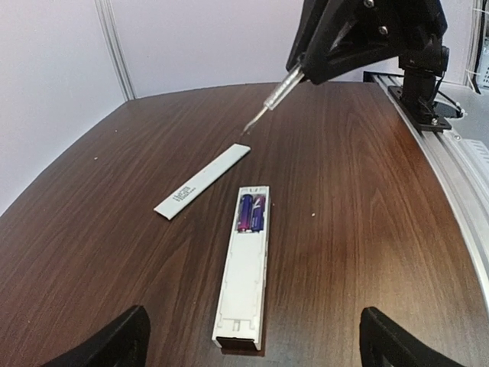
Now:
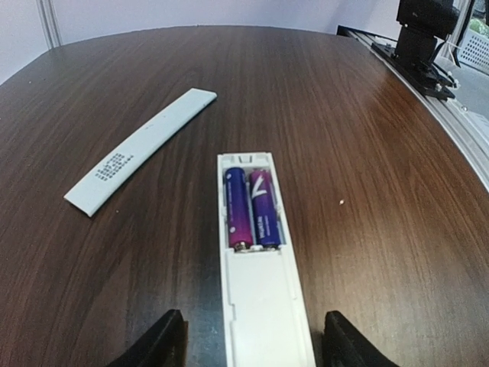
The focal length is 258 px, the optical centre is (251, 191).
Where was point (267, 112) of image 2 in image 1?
[281, 159]
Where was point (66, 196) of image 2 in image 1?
[155, 209]
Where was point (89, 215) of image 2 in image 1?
[169, 219]
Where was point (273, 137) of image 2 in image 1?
[281, 176]
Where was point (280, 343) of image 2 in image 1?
[248, 270]
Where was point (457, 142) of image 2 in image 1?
[435, 168]
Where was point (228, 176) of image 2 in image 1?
[243, 198]
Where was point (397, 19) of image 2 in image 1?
[400, 66]
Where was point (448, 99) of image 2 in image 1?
[444, 131]
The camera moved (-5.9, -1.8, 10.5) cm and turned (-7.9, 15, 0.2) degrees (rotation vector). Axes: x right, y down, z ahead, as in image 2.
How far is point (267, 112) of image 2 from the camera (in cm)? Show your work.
Match in image 1: (281, 159)
Lens distortion: small
With the camera's turn undone = (281, 159) rotated by (7.9, -15, -0.2) degrees = (213, 122)
Parallax in x = 213 - 267 = -54 px
Pixels from centre = 213 - 251 = -38 px
Depth = (focal length * move right - pixels from centre * move ahead) / parallax = (258 * (-5.9) - (-38) * 10.5) / (-54) = (-1522.2 - (-399)) / (-54) = -1123.2 / (-54) = 20.8 cm
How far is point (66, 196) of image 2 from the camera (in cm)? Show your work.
Match in image 1: (155, 209)
Lens distortion: too large to triangulate
Depth: about 13.2 cm
